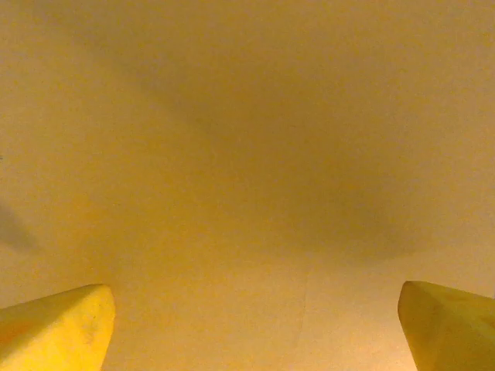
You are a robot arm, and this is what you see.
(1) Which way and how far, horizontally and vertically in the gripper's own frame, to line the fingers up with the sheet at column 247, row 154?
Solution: Move the gripper 3 millimeters left and 40 millimeters up.
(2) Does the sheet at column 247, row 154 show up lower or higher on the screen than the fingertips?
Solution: The sheet at column 247, row 154 is higher in the photo.
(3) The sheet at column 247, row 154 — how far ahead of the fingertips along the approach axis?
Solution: 18 millimeters or so.
